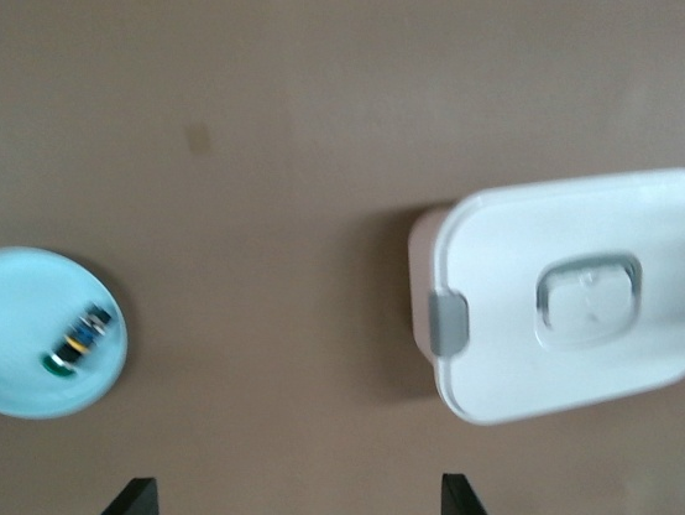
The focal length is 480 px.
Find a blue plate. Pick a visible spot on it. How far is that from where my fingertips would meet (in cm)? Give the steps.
Where the fingertips would meet: at (302, 483), depth ≈ 16.4 cm
Blue plate: at (5, 303), depth ≈ 50.8 cm
Ahead = object depth − fingertip depth = 50.8 − 16.4 = 34.4 cm
Right of the fingertips ≈ -33.9 cm
Down from the fingertips ≈ -6.1 cm
Total distance = √(ahead² + right² + down²) = √(34.4² + (-33.9)² + (-6.1)²) = 48.7 cm
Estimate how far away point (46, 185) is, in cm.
49.3
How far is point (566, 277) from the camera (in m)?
0.478
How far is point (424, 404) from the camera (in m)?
0.656
